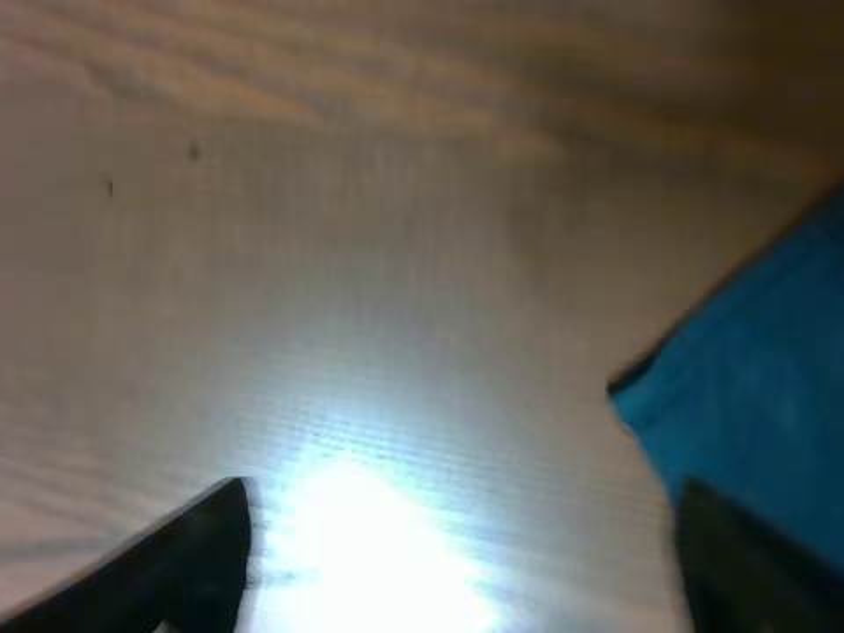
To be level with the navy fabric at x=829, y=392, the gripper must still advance 108 millimetres.
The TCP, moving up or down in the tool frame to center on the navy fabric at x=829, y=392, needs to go 43 millimetres down.
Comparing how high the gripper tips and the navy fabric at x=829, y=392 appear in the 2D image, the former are lower.
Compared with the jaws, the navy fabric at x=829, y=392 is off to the right.
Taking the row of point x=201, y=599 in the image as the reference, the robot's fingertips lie above it.
